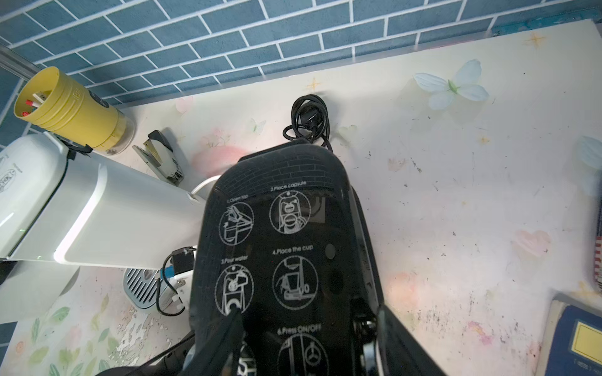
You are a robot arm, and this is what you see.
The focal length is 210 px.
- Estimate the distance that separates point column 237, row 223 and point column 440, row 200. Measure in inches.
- 12.5 in
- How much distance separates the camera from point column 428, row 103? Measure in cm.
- 37.4 cm
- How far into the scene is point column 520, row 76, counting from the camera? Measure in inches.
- 13.7 in
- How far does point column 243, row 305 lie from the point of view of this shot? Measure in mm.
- 100 mm
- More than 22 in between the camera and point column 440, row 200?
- Nope
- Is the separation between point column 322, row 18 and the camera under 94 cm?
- Yep
